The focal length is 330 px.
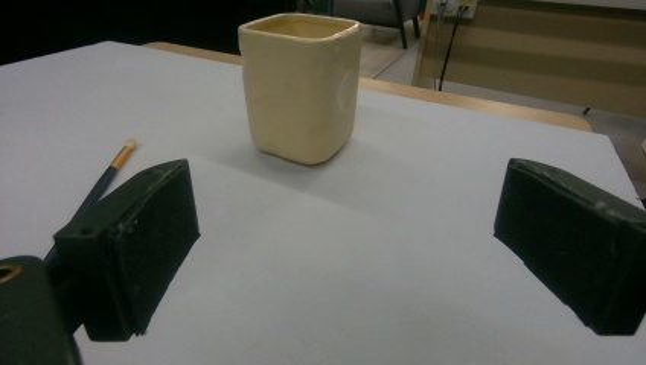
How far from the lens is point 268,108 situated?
278 millimetres

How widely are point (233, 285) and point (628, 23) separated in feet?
5.005

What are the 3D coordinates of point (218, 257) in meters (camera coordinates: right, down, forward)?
(-0.067, 0.048, 0.213)

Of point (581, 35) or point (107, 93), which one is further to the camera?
point (581, 35)

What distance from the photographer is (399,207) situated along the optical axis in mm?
255

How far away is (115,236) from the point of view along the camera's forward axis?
0.061m

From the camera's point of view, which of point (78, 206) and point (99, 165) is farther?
point (99, 165)

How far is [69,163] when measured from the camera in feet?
0.975

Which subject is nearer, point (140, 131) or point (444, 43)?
point (140, 131)

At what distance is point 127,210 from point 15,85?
55.4 cm

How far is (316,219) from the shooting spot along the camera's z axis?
243 millimetres

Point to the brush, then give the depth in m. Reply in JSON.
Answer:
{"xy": [102, 183], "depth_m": 0.266}

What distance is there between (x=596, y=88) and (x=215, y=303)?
1.562m

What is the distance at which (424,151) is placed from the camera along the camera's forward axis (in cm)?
32.4

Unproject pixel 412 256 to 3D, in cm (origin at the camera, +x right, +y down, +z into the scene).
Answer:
(5.9, 4.8, 21.6)

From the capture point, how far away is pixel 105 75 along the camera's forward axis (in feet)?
1.600

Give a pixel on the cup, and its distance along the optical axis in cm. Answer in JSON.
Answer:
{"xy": [300, 87], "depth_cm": 25.3}

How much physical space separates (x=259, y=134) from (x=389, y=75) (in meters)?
2.503

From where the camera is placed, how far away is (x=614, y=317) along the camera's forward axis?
2.54 inches
